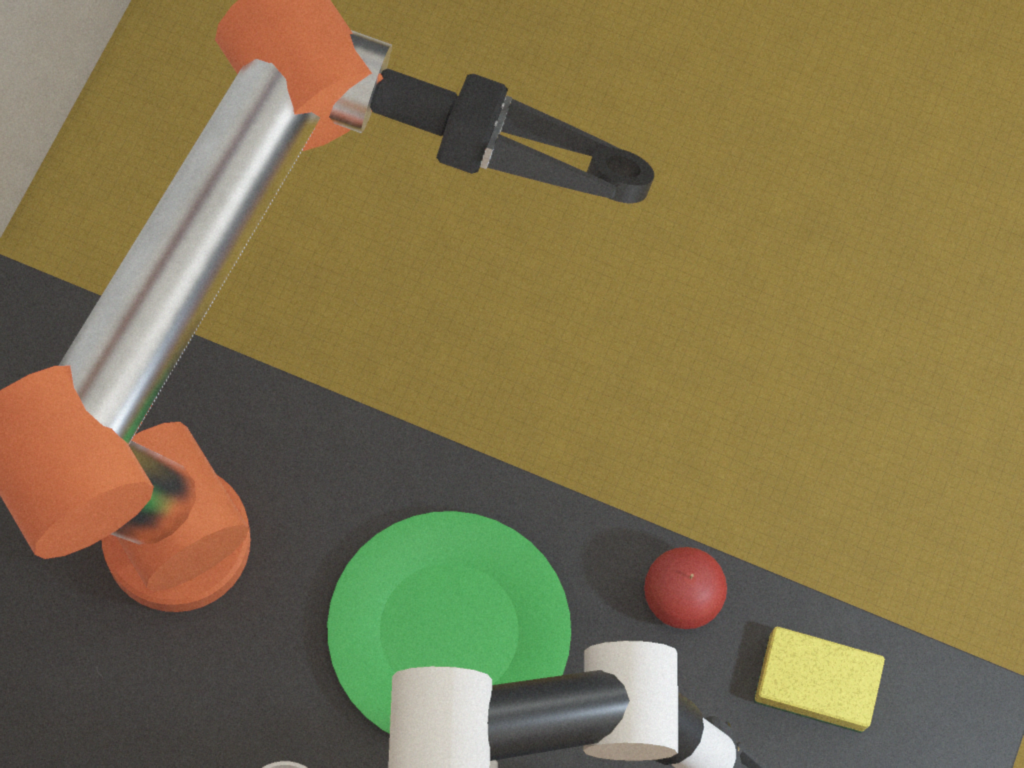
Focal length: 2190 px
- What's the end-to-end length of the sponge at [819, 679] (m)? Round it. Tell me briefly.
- 0.1m end to end.
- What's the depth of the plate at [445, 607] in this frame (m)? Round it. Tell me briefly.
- Approximately 2.1m.
